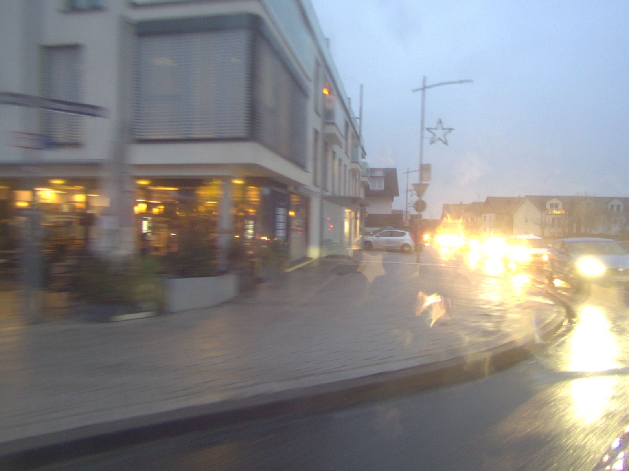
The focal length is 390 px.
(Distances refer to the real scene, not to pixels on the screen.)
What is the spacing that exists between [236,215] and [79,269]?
5.31m

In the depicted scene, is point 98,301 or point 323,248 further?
point 323,248

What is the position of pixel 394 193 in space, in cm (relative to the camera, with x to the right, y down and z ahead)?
(1089, -547, 5276)

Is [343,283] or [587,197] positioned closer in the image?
[343,283]

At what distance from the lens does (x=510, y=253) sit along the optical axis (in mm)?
20554

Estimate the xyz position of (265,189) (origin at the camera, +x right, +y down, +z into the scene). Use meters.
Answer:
(-1.41, -1.28, 11.38)

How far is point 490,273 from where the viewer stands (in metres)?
14.2

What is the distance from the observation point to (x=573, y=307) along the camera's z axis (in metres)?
8.51

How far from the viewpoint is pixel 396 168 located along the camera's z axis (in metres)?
57.7

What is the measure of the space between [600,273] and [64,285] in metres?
12.1

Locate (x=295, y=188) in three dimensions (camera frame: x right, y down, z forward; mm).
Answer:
(-696, -1633, 14200)

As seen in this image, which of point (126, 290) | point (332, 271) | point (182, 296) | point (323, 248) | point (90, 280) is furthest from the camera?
point (323, 248)

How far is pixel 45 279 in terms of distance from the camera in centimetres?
656

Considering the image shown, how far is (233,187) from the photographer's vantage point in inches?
417

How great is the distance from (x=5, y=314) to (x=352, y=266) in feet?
37.1

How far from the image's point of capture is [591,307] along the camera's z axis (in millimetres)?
8484

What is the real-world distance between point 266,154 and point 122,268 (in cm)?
424

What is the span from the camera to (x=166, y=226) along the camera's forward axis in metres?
11.3

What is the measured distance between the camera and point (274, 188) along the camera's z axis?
11801 mm

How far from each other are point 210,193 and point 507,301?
779 centimetres

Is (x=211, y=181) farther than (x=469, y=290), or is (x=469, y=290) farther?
(x=211, y=181)

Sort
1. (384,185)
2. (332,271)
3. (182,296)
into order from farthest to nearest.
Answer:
(384,185), (332,271), (182,296)

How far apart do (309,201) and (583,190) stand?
68060 mm
